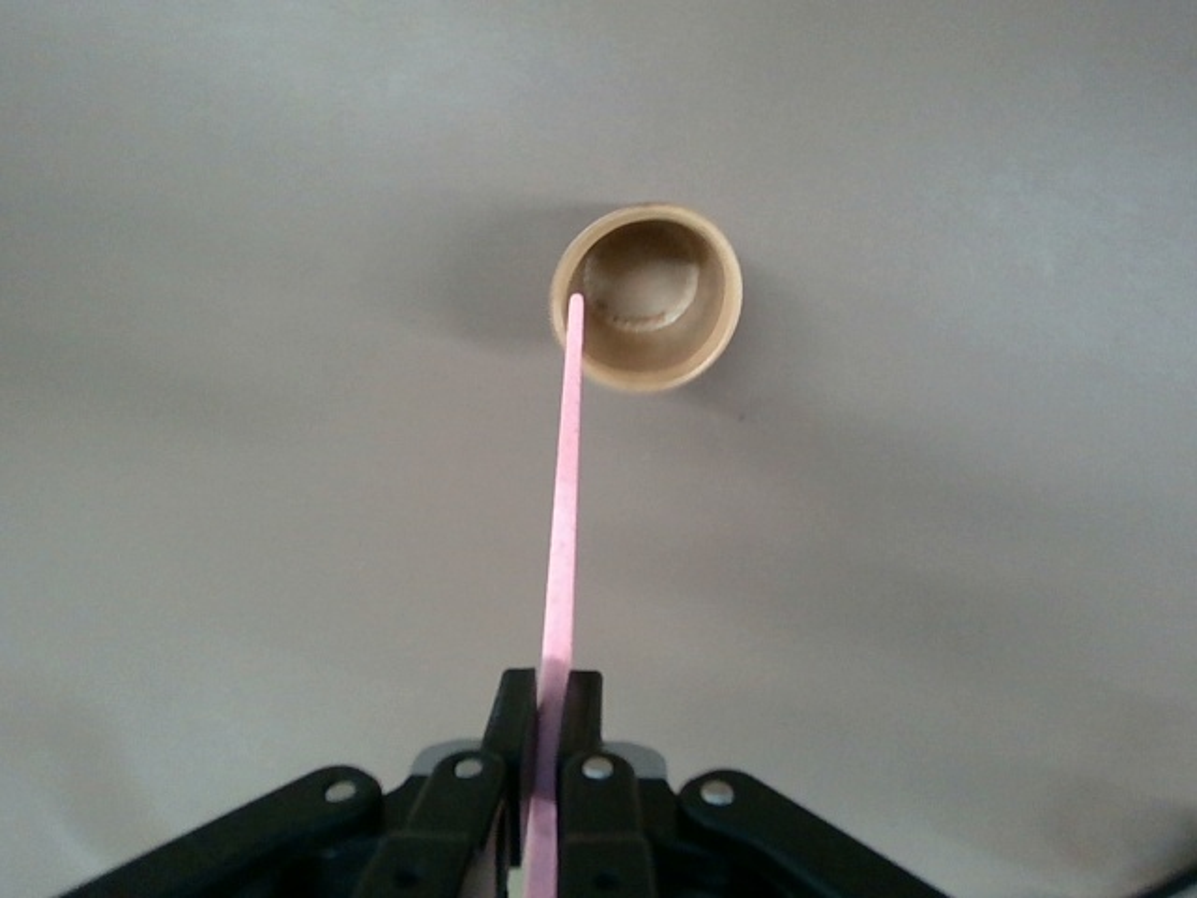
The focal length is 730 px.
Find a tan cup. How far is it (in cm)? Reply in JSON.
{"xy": [655, 270], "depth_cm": 42.1}
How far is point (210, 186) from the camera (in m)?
0.420
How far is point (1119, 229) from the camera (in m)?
0.416
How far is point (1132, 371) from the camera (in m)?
0.442
